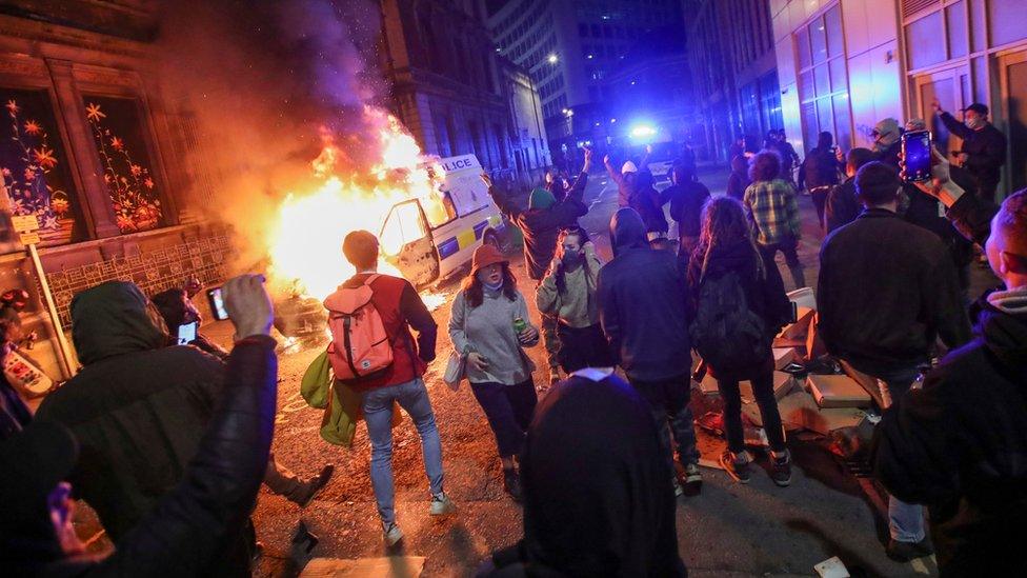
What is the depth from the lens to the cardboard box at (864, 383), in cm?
333.8
